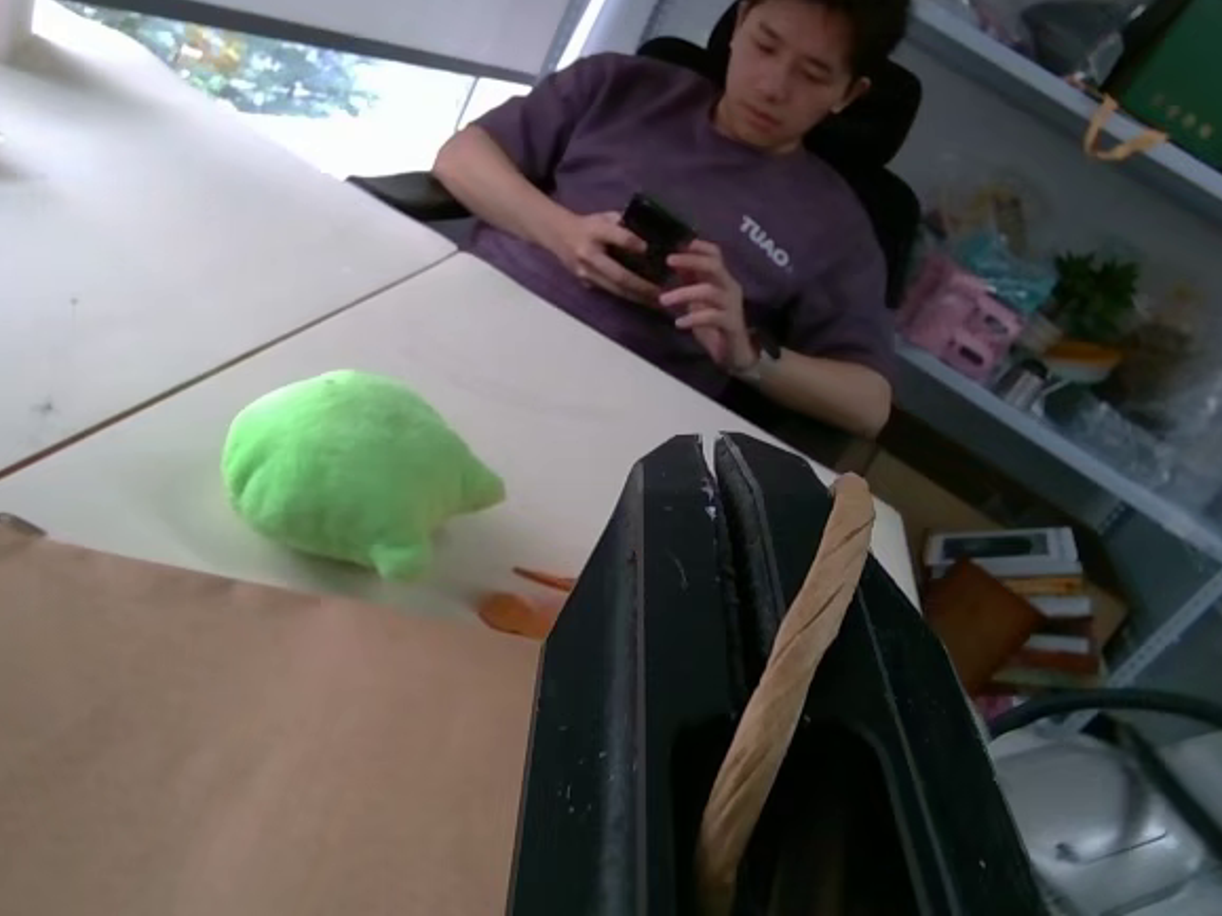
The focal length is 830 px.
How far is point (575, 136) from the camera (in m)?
1.083
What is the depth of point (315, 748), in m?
0.233
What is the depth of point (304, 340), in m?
0.430
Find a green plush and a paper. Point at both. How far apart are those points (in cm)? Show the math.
Green plush: pixel (340, 463), depth: about 29.2 cm
Paper: pixel (182, 741), depth: about 21.7 cm
Offset across the image: about 7.1 cm
Depth offset = 29.2 - 21.7 = 7.5 cm
Straight-line distance = sqrt(offset across the image^2 + depth offset^2) = sqrt(7.1^2 + 7.5^2) = 10.3 cm
